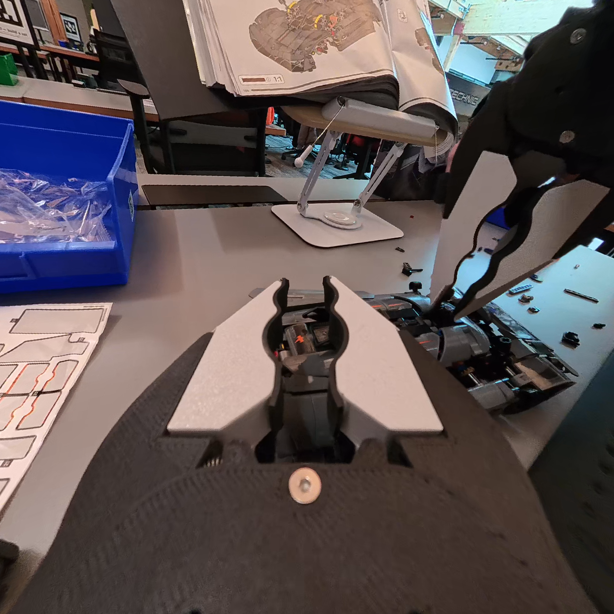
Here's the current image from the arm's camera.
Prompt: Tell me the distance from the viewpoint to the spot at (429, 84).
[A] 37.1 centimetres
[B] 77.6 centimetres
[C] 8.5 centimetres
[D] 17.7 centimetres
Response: [A] 37.1 centimetres

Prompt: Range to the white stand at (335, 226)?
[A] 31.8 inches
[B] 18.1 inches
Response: [B] 18.1 inches

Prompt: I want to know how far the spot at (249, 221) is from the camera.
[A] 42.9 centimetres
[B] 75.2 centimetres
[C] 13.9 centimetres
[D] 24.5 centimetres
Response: [A] 42.9 centimetres

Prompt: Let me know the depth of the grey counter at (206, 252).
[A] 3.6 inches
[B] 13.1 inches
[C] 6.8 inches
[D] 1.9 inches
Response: [B] 13.1 inches

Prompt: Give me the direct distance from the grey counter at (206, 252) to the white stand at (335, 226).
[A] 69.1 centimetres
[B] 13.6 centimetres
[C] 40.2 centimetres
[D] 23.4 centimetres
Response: [D] 23.4 centimetres

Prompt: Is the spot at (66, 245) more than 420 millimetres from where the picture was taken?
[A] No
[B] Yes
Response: [A] No

